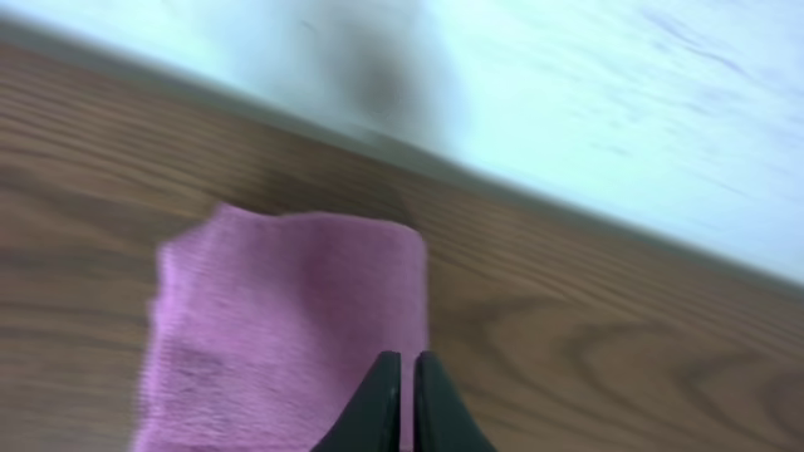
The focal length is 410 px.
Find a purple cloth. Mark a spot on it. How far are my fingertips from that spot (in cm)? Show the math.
Where the fingertips would meet: pixel (401, 371), depth ≈ 9.5 cm
Purple cloth: pixel (292, 295), depth ≈ 21.9 cm
Forward = object depth − fingertip depth = 21.9 − 9.5 = 12.4 cm
Right of the fingertips ≈ -6.0 cm
Down from the fingertips ≈ 0.3 cm
Distance = √(forward² + right² + down²) = √(12.4² + (-6.0)² + 0.3²) = 13.8 cm
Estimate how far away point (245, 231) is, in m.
0.200
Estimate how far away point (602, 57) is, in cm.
22.3
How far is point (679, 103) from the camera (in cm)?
24.3
